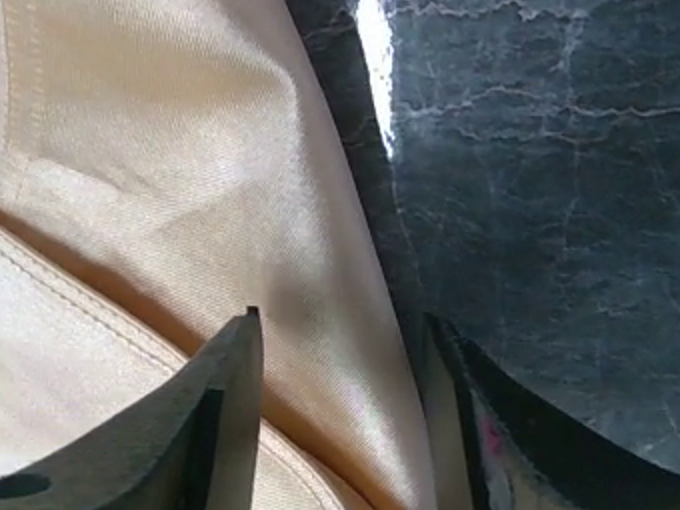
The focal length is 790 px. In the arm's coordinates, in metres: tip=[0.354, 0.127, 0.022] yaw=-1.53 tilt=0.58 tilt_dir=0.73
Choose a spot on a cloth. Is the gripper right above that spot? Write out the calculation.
Cloth: pixel (29, 145)
Where the gripper would land: (342, 337)
Gap right in the image ≈ -0.077 m
Gap up in the image ≈ 0.027 m
Image right, in the arm's axes = (cos(yaw), sin(yaw)) = (cos(-1.53), sin(-1.53)) = (0.041, -0.999)
Image up, in the arm's axes = (-sin(yaw), cos(yaw)) = (0.999, 0.041)
Move = gap right × image right + gap up × image up = -0.077 × (0.041, -0.999) + 0.027 × (0.999, 0.041) = (0.024, 0.078) m
New position = tip + move = (0.354, 0.127) + (0.024, 0.078) = (0.378, 0.205) m
Length of the move = √(0.024² + 0.078²) = 0.082 m
Lined up (within 0.02 m)? 0.082 ≥ 0.02, so no
